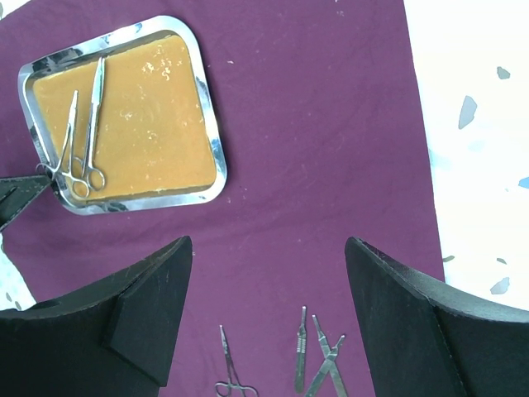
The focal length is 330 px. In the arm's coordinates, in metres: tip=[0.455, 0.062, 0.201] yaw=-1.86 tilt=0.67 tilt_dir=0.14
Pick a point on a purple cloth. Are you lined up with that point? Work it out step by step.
Purple cloth: at (316, 95)
Where the gripper would land, going straight down: (329, 173)
Gap right in the image ≈ -0.014 m
Gap up in the image ≈ 0.072 m
Image right, in the arm's axes = (cos(yaw), sin(yaw)) = (cos(-1.86), sin(-1.86)) = (-0.285, -0.958)
Image up, in the arm's axes = (-sin(yaw), cos(yaw)) = (0.958, -0.285)
Move = gap right × image right + gap up × image up = -0.014 × (-0.285, -0.958) + 0.072 × (0.958, -0.285) = (0.073, -0.007) m
Target = tip + move = (0.455, 0.062) + (0.073, -0.007) = (0.528, 0.055) m
Distance to move = √(0.073² + (-0.007)²) = 0.073 m
Lined up (within 0.02 m)? 0.073 ≥ 0.02, so no
